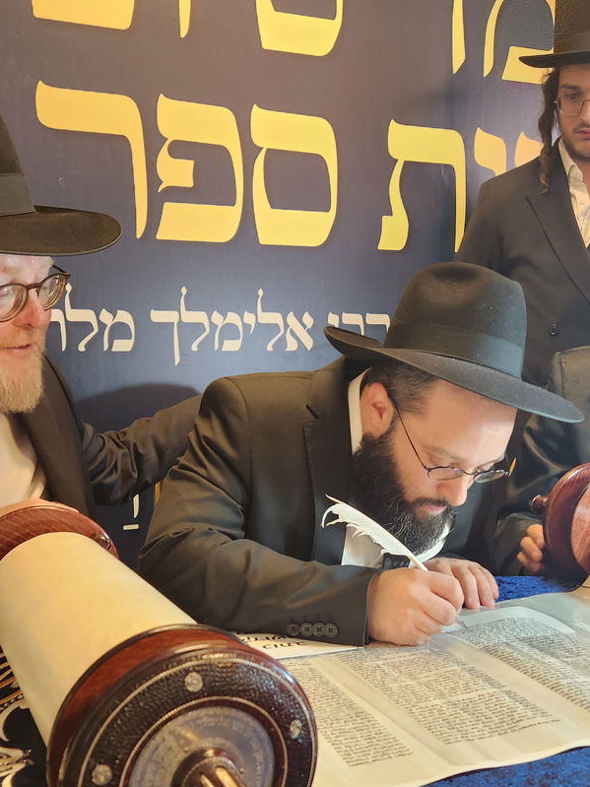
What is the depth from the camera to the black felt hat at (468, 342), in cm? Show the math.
Opposite edges: (325, 334), (581, 413)
Actual size parallel to the image plane ≈ 35.5 cm
Size in pixels = √((581 - 325)² + (413 - 334)²) = 268 px
Focal length ≈ 920 px
Distance = focal length × actual size / size in pixels = 920 × 35.5 / 268 = 121.9 cm
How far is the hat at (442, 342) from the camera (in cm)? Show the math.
Opposite edges: (324, 334), (581, 413)
Actual size parallel to the image plane ≈ 35.7 cm
Size in pixels = √((581 - 324)² + (413 - 334)²) = 269 px
Distance = focal length × actual size / size in pixels = 920 × 35.7 / 269 = 122.1 cm
